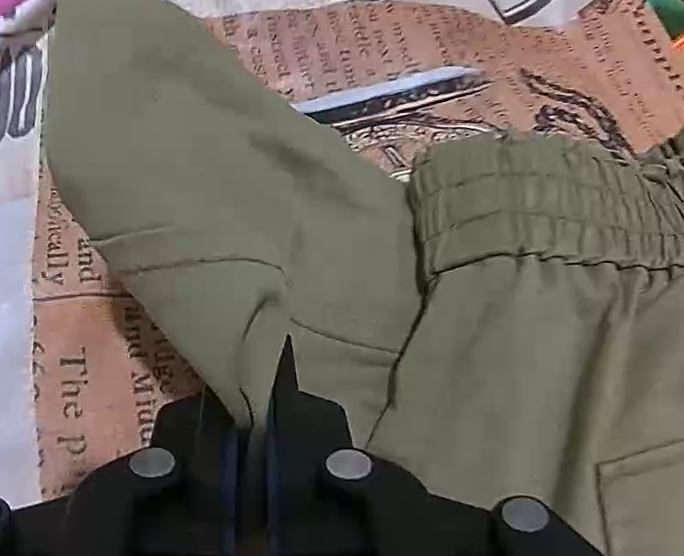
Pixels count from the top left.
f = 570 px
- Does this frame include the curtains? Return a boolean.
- false
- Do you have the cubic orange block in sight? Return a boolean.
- false
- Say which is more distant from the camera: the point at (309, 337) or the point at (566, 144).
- the point at (566, 144)
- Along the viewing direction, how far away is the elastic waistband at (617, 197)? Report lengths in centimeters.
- about 18.6 cm
